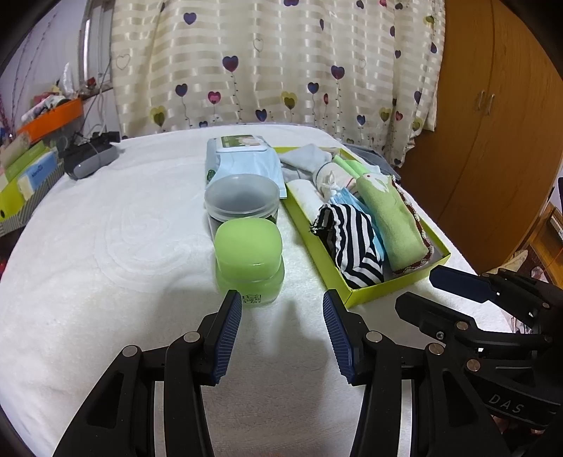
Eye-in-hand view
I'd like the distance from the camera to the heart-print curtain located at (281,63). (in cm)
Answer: about 58.4 cm
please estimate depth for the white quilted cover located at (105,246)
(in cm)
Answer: about 20.1 cm
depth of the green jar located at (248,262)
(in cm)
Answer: about 13.8 cm
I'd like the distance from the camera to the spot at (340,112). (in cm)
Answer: about 81.5 cm
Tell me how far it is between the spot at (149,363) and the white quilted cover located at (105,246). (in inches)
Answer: about 8.6 in
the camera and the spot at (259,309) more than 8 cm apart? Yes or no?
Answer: yes
